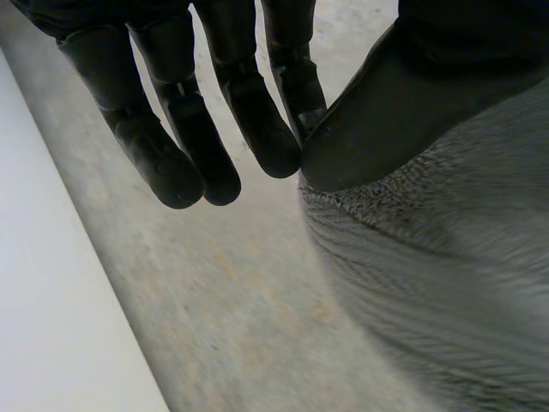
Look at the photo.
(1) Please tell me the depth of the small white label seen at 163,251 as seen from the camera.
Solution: Not visible.
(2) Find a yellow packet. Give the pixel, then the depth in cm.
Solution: Not in the image.
(3) Determine the distance from the spot at 15,45 to the spot at 47,356.
Solution: 99.0 cm.
(4) From the spot at 102,290, how far is the spot at 93,288?
Solution: 1.8 cm.
(5) Checking: how far is the floor seen at 239,300 from my camera right now?
Solution: 62.3 cm.
